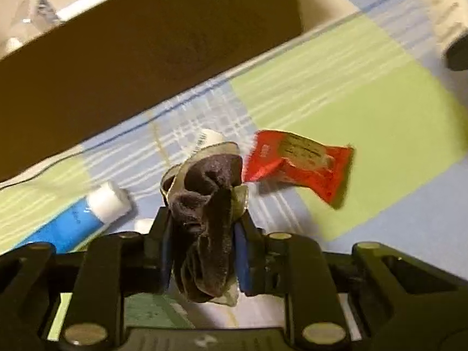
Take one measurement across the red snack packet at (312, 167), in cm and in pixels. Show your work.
Actual size ≈ 6.4 cm
Endpoints: (252, 152), (345, 176)
Size in pixels = sqrt((345 - 252)^2 + (176 - 152)^2) = 96 px
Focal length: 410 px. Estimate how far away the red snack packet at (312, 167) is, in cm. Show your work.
Distance from the camera = focal length * actual size / size in pixels = 410 * 6.4 / 96 = 27.3 cm
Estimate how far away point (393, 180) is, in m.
0.253
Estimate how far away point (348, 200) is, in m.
0.256
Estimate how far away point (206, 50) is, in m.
0.335
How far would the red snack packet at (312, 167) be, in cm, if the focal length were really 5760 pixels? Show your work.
Distance from the camera = focal length * actual size / size in pixels = 5760 * 6.4 / 96 = 384.0 cm
